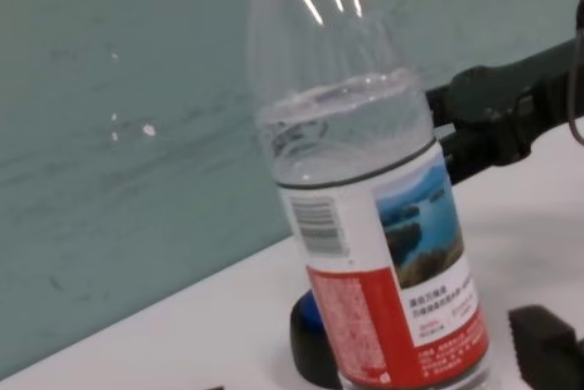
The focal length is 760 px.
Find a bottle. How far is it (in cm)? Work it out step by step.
Position in the image: (343, 118)
Endpoints: (280, 193), (439, 146)
Apparent size = √((439 - 280)² + (193 - 146)²) = 166 px
Actual size ≈ 6.2 cm
Depth = focal length · actual size / apparent size = 760 · 6.2 / 166 = 28.4 cm
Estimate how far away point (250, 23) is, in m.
0.288
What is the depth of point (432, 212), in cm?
28.3
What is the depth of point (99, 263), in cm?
55.9
